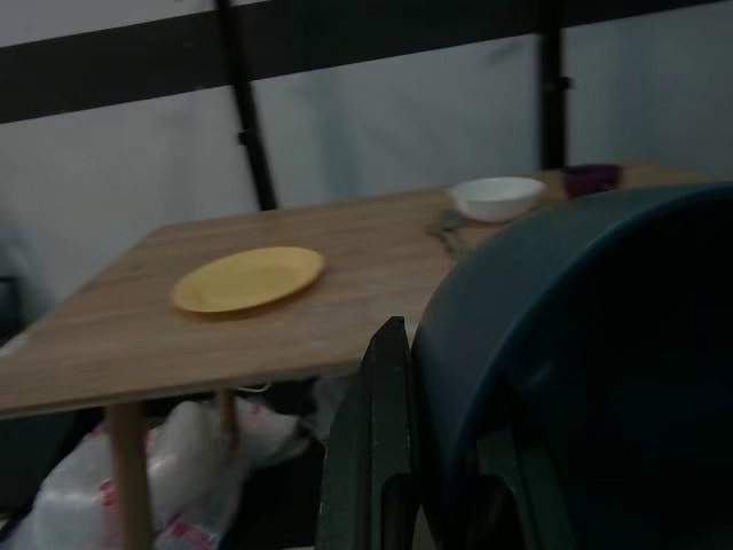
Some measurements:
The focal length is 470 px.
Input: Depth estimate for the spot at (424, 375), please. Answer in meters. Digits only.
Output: 0.082
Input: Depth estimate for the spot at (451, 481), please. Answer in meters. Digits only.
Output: 0.066
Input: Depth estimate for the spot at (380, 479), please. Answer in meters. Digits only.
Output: 0.062
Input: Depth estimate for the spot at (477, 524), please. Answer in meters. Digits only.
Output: 0.065
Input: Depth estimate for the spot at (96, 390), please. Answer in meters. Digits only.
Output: 0.457
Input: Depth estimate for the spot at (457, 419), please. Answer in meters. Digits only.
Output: 0.067
